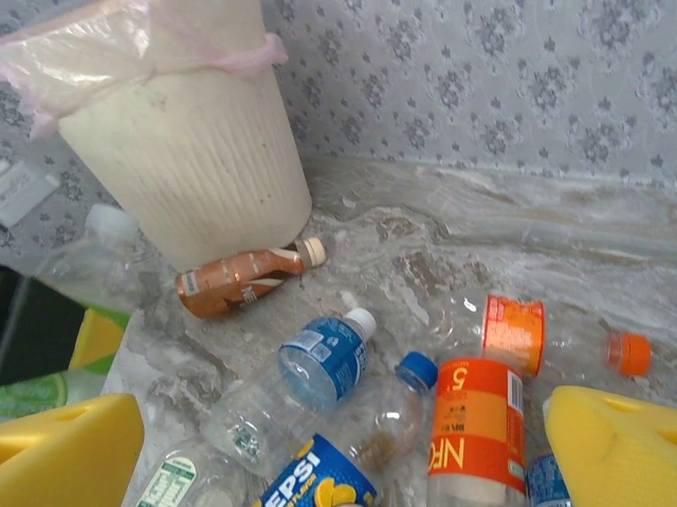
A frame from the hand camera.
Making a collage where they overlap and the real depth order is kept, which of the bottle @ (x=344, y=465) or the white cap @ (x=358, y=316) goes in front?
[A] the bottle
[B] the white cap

A

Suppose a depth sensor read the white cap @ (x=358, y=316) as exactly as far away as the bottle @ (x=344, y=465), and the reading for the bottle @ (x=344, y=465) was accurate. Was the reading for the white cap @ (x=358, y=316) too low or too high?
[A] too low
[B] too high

A

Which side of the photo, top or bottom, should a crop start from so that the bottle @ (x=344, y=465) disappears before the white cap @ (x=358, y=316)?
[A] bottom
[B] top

A

